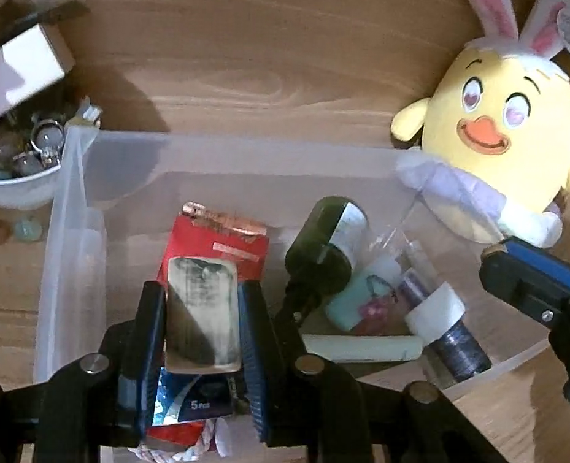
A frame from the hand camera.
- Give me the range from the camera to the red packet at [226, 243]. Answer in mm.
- Roughly 209 mm.
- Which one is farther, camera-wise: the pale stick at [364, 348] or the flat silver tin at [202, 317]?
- The more distant is the pale stick.
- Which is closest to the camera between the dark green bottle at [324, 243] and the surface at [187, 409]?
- The nearer one is the surface at [187, 409].
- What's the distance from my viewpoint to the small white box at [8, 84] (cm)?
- Its depth is about 14.9 cm.
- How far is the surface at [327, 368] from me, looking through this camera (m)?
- Approximately 0.082 m.
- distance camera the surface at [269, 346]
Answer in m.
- About 0.091 m from the camera.
